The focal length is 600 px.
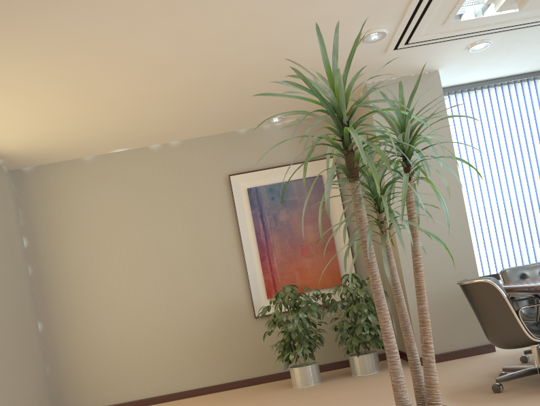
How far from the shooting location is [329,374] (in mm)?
6683

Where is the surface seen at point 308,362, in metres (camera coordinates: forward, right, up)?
(6.43, 0.42, -1.75)

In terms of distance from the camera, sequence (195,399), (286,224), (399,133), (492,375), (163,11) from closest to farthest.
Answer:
(399,133) → (163,11) → (492,375) → (195,399) → (286,224)

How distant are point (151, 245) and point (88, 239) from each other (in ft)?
2.44

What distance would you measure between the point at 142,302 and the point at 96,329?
0.62 metres

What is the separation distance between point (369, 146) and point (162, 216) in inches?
194

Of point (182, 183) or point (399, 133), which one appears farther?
point (182, 183)

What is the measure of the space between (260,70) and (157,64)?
3.27 ft

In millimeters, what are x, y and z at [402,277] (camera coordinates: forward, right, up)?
(6262, 1402, -787)

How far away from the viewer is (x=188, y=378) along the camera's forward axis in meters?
6.93

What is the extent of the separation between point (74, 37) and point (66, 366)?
410cm

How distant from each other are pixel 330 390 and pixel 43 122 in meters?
3.78

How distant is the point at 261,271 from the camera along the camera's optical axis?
7120 millimetres

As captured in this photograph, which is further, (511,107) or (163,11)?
(511,107)

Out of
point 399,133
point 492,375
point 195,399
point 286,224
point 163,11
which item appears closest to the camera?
point 399,133

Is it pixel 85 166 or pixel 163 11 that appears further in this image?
pixel 85 166

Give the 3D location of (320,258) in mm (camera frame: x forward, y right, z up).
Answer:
(7132, 610, -657)

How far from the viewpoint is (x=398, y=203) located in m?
6.34

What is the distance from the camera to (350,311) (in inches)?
241

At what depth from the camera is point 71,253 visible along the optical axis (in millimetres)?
7149

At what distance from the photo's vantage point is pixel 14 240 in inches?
272

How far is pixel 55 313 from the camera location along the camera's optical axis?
23.1 feet

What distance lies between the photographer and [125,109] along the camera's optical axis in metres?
5.99
